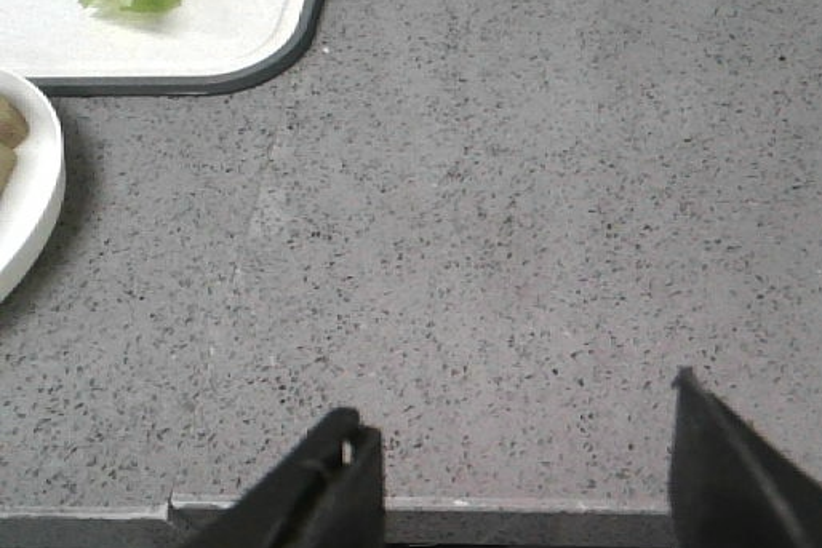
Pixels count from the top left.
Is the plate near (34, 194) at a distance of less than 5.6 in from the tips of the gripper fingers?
No

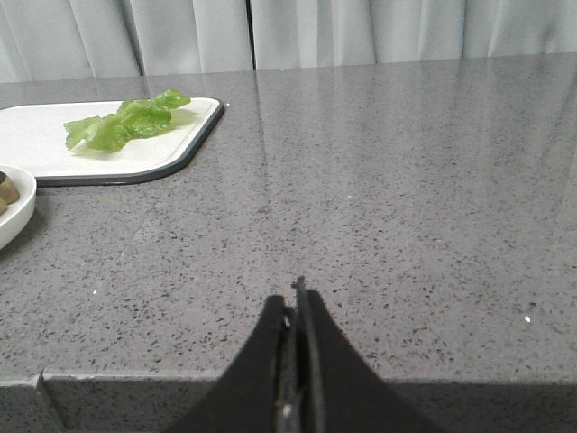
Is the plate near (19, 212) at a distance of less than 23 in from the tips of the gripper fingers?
Yes

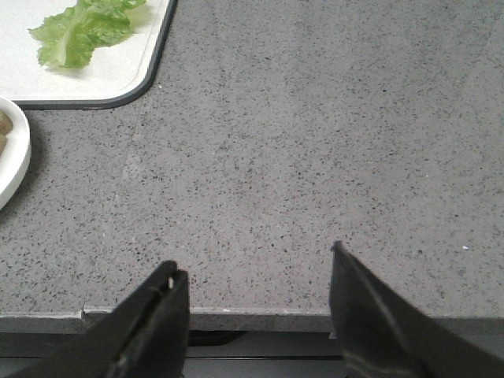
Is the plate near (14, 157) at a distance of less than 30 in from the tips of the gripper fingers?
Yes

